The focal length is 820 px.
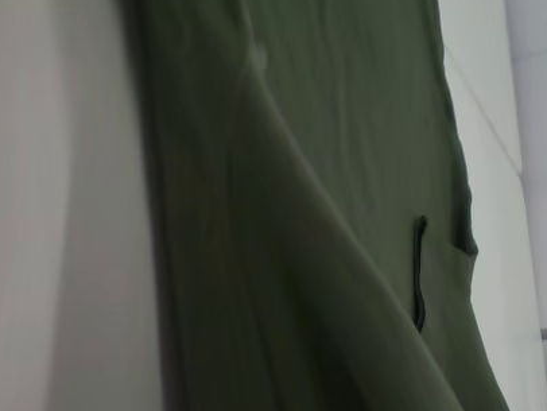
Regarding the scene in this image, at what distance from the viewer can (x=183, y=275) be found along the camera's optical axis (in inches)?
10.86

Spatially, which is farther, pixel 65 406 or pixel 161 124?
pixel 161 124

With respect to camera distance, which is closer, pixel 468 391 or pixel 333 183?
pixel 333 183

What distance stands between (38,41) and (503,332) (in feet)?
2.063

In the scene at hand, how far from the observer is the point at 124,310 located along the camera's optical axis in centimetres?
25.2

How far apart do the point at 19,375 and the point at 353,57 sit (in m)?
0.330

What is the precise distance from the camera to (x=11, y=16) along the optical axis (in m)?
0.233

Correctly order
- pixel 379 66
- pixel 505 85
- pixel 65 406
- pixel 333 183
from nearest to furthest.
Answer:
pixel 65 406
pixel 333 183
pixel 379 66
pixel 505 85

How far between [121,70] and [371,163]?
0.239 meters

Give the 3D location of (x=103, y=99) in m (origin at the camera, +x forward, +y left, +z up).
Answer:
(0.262, 0.053, 0.033)

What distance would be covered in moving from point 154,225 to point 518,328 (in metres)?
0.665

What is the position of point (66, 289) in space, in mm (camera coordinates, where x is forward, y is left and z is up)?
(231, 57, -23)

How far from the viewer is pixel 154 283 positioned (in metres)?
0.268

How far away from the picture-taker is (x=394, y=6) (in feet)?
1.947

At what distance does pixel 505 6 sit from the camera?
1.159 meters

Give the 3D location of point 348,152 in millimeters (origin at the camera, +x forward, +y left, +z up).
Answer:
(454, -41, 29)

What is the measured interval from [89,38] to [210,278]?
0.279 ft

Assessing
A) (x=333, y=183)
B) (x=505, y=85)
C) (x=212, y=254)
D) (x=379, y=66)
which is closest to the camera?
(x=212, y=254)

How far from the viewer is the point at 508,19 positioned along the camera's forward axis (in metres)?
1.152

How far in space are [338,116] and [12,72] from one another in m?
0.247

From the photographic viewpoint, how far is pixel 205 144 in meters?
0.284

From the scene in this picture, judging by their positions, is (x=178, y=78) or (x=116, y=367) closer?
(x=116, y=367)

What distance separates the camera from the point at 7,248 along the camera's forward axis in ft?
0.704
